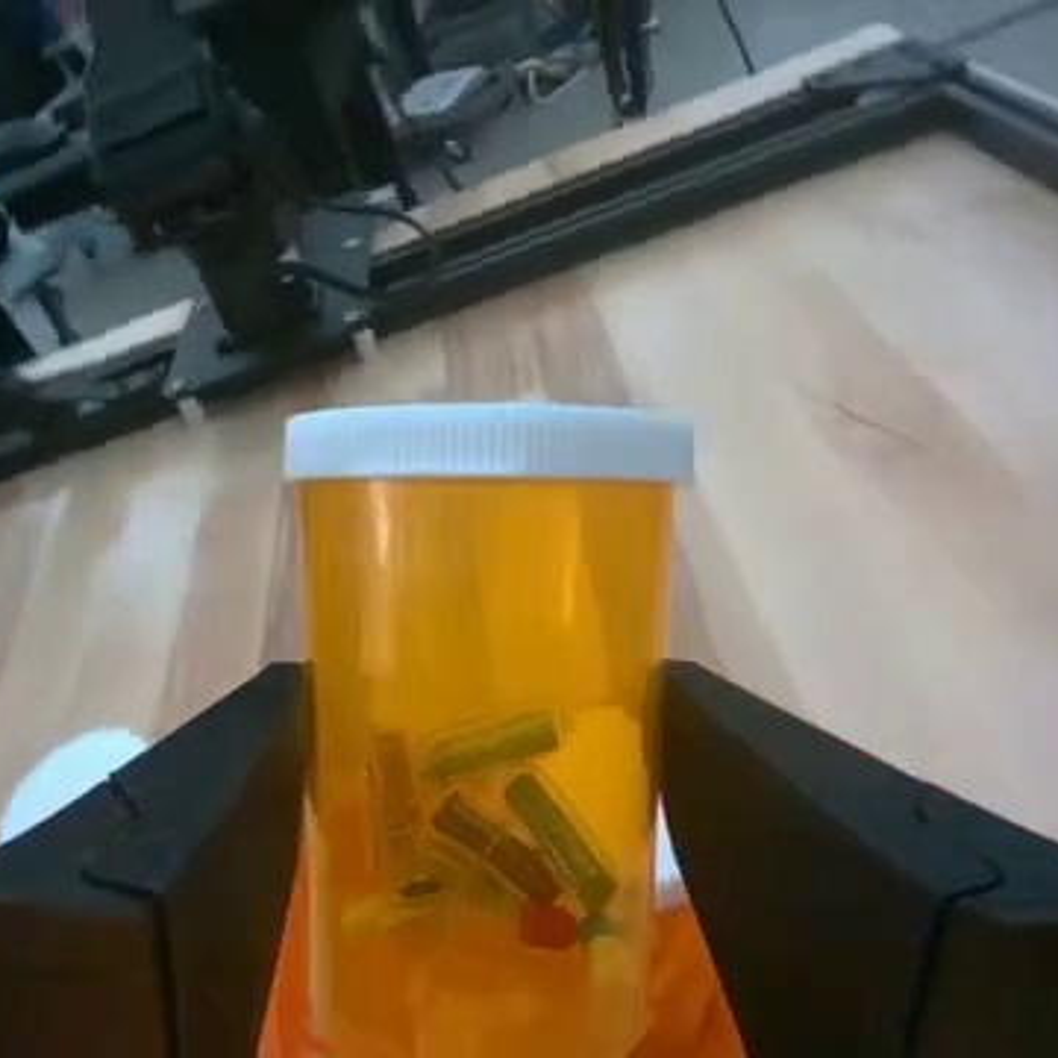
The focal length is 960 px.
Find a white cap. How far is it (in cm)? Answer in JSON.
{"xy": [574, 442], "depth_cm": 8.7}
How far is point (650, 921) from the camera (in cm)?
9.8
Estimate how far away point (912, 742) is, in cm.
24.2
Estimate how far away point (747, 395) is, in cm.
37.5
